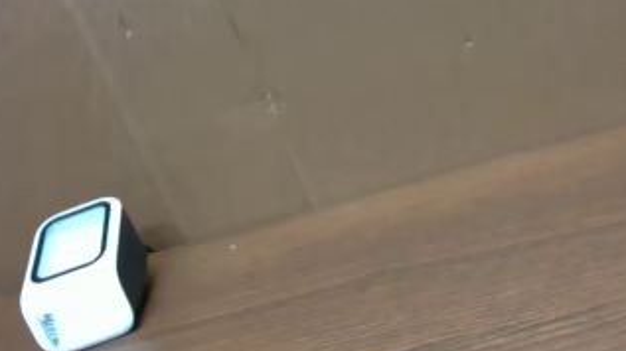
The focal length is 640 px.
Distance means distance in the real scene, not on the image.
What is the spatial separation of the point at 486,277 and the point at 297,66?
276mm

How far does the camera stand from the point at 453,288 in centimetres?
43.8

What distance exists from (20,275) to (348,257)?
425mm

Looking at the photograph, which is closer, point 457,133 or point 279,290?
point 279,290

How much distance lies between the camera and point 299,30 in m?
0.59

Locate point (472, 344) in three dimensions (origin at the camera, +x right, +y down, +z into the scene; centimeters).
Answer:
(9.8, 10.3, 37.8)

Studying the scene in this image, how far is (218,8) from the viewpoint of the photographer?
594 mm

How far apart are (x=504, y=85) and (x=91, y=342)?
0.43 m

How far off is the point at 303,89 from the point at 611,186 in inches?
11.32

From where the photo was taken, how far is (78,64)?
63.5 centimetres

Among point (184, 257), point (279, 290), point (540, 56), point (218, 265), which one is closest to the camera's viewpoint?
point (279, 290)

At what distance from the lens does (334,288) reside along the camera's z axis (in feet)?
1.63

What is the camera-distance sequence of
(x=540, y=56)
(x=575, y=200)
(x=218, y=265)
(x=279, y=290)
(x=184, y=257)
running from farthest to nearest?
(x=184, y=257) → (x=218, y=265) → (x=540, y=56) → (x=279, y=290) → (x=575, y=200)

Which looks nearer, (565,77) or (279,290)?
(279,290)

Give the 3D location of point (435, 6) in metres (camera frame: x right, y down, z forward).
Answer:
(0.108, -0.147, 0.564)

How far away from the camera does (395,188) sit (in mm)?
631

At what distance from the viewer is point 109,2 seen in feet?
1.99

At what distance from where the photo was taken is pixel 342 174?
25.32 inches

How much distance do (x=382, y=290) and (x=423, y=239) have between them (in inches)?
2.79

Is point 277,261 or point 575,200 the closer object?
point 575,200

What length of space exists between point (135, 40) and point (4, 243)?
0.29 metres

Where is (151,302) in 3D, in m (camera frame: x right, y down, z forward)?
(-0.148, 0.118, 0.598)

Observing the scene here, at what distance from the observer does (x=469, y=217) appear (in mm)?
522
